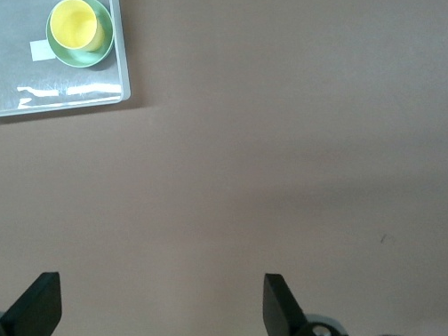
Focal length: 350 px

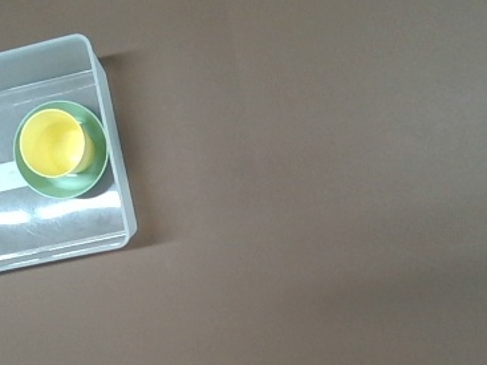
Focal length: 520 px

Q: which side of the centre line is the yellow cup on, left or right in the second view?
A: left
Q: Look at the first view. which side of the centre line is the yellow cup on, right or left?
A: left
